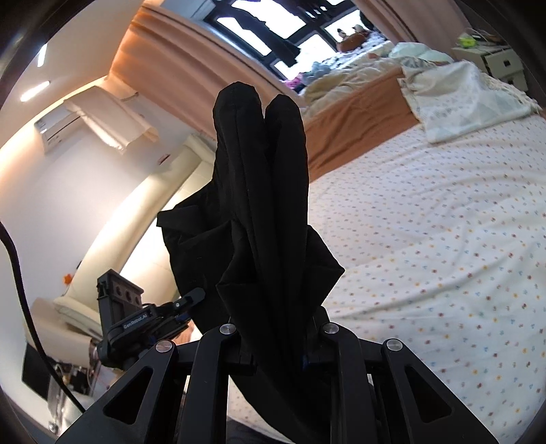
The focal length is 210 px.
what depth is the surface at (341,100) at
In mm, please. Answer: The camera is 699 millimeters from the surface at (341,100).
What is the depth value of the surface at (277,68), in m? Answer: Maybe 1.831 meters.
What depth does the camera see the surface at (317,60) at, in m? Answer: About 1.580 meters.
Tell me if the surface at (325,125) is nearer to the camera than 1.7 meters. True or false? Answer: true
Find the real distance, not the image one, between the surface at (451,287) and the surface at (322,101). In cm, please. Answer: That's roughly 86.8 centimeters.
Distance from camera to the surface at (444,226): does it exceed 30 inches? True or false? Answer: false
